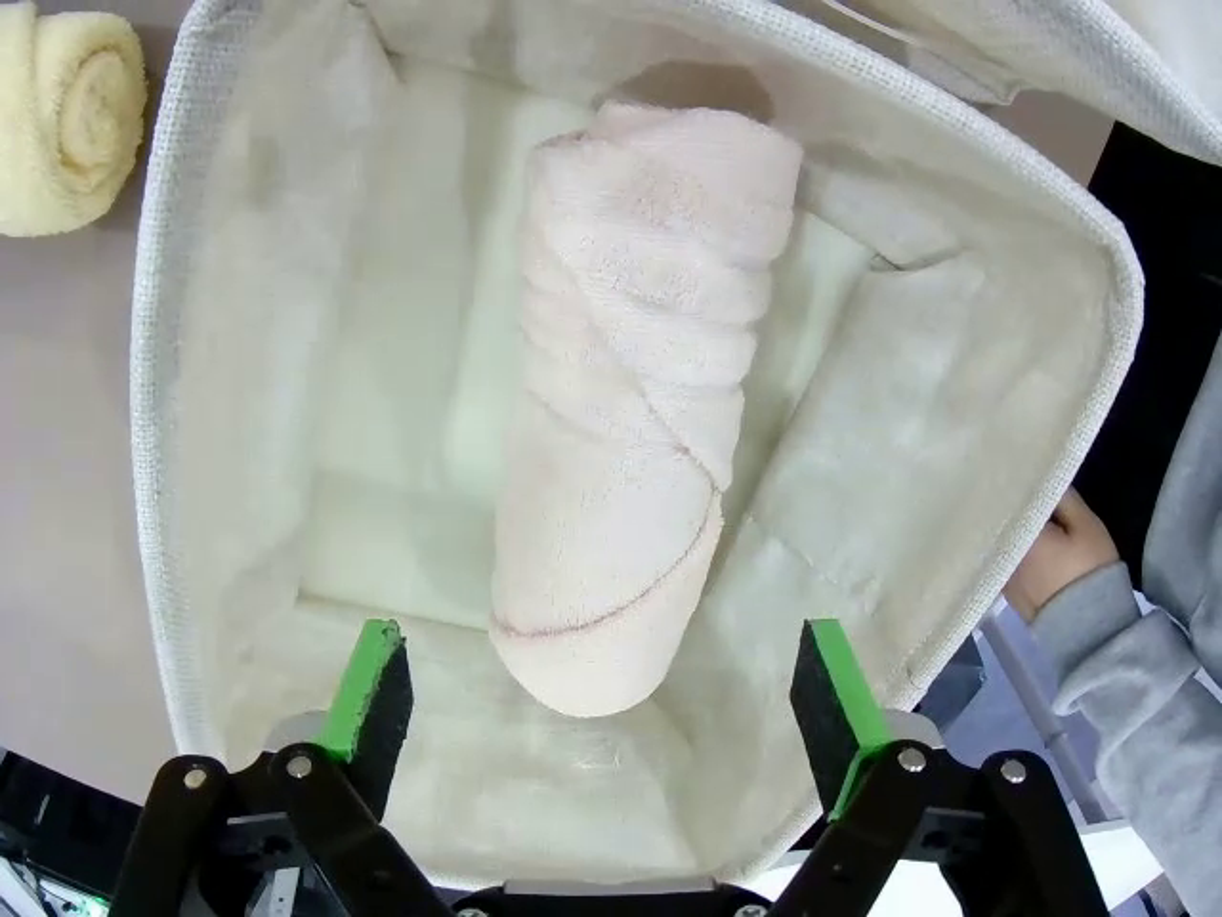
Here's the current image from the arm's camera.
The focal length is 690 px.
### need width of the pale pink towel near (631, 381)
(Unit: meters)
0.065 m

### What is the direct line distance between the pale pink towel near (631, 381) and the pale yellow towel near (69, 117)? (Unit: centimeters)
18.7 cm

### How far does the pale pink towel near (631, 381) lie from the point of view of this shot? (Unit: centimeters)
18.2 cm

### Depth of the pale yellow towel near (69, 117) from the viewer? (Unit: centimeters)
13.8 cm

